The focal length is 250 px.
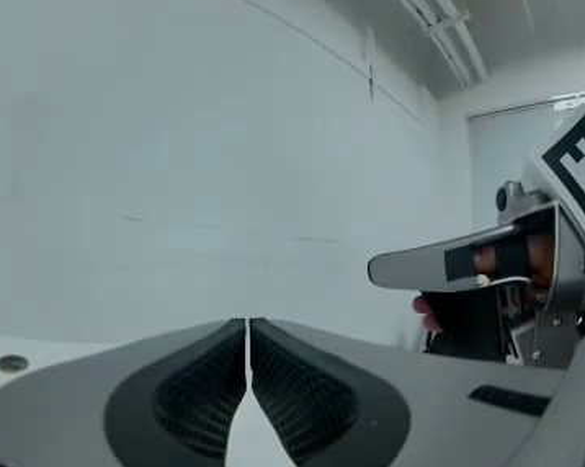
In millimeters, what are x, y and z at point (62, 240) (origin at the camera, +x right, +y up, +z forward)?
(-656, -44, 536)

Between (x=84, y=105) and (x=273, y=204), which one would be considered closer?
(x=84, y=105)

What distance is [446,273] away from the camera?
143mm

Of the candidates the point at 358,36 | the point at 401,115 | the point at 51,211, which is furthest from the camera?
the point at 401,115

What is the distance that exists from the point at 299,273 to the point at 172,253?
56.9 centimetres

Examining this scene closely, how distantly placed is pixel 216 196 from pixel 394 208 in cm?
123.2

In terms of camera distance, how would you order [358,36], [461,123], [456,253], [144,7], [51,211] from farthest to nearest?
1. [461,123]
2. [358,36]
3. [144,7]
4. [51,211]
5. [456,253]

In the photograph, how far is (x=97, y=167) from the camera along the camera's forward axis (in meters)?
0.578

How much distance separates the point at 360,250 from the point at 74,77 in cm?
149.4

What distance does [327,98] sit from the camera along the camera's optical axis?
117.8cm

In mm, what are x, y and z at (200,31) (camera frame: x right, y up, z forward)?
(-335, 784, 722)

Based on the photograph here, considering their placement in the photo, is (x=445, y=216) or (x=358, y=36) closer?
(x=358, y=36)

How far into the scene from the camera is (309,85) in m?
1.096

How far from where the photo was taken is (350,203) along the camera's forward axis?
1.316 meters

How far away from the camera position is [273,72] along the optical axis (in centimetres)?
95.8

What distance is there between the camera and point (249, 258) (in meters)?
0.947

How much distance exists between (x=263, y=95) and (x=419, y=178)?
1477mm

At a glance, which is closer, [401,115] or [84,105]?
[84,105]

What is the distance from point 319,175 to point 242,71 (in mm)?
586

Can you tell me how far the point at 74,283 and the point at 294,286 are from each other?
33.24 inches

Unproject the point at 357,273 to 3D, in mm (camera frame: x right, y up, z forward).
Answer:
(358, -224, 1391)

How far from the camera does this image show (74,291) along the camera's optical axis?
1.858ft

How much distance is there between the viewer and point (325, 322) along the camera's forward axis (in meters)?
1.258
